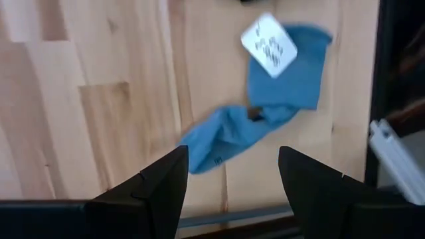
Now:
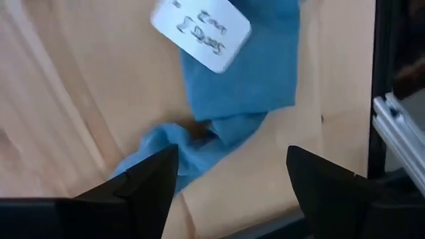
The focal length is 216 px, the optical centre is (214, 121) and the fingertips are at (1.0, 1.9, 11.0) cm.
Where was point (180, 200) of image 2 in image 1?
[222, 171]
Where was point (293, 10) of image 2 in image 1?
[322, 49]
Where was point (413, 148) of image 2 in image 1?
[398, 161]
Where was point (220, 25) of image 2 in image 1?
[280, 48]
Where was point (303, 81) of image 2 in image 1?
[323, 96]
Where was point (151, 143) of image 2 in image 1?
[218, 116]
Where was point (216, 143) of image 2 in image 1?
[264, 122]
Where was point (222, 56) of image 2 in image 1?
[277, 67]
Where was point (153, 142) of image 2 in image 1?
[220, 116]
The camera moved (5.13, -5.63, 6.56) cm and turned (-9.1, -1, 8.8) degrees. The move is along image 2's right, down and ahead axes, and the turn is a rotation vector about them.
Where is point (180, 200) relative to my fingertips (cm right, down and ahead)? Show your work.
Same point in image 1: (222, 171)
Lens distortion: small
Corrected for the turn = (222, 171) rotated by (9.1, 1, -8.8) degrees = (230, 134)
Disparity in y = 134 - 200 = -66 px
Pixels from centre = 134 - 121 = 13 px
Depth = (focal length * move down - pixels from centre * move ahead) / disparity = (216 * (-5.63) - 13 * 6.56) / (-66) = (-1216.08 - 85.28) / (-66) = -1301.36 / (-66) = 19.7 cm
Right of the camera = (x - centre x) * depth / focal length = (180 - 214) * 19.7 / 216 = -3.1 cm
Down from the camera = (y - centre y) * depth / focal length = (200 - 121) * 19.7 / 216 = 7.2 cm
Offset = (right, down, depth) - fingertips = (-3.1, 7.2, 19.7) - (1.0, 1.9, 11.0) = (-4.1, 5.3, 8.7) cm
If I closed now, would that point be between the fingertips? no
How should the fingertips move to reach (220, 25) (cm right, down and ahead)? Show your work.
Same point in image 1: (280, 48)
Lens distortion: small
Corrected for the turn = (280, 48) rotated by (9.1, 1, -8.8) degrees = (274, -4)
Disparity in x = 274 - 220 = 54 px
Pixels from centre = 274 - 214 = 60 px
Depth = (focal length * move right - pixels from centre * move ahead) / disparity = (216 * 5.13 - 60 * 6.56) / 54 = (1108.08 - 393.6) / 54 = 714.48 / 54 = 13.2 cm
Right of the camera = (x - centre x) * depth / focal length = (220 - 214) * 13.2 / 216 = 0.4 cm
Down from the camera = (y - centre y) * depth / focal length = (25 - 121) * 13.2 / 216 = -5.9 cm
Offset = (right, down, depth) - fingertips = (0.4, -5.9, 13.2) - (1.0, 1.9, 11.0) = (-0.6, -7.8, 2.2) cm
If I closed now, would that point be between the fingertips? no
